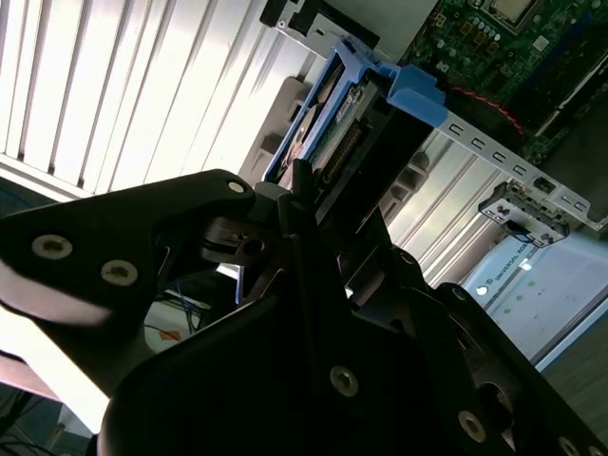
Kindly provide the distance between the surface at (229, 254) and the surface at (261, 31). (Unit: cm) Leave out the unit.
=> 37.5
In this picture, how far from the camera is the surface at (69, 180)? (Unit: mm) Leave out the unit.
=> 509
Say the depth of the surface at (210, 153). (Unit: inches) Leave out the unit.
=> 19.1
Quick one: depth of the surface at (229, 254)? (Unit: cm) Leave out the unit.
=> 10.9
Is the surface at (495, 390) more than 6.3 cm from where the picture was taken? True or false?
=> True.
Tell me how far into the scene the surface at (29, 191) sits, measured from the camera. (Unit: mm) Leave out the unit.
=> 1445
